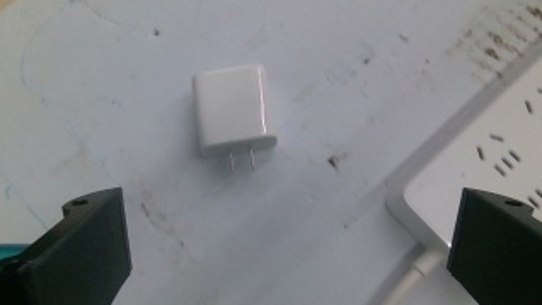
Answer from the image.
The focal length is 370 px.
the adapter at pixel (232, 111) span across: 4.2 cm
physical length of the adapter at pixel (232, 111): 6.3 cm
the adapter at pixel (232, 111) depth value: 22.2 cm
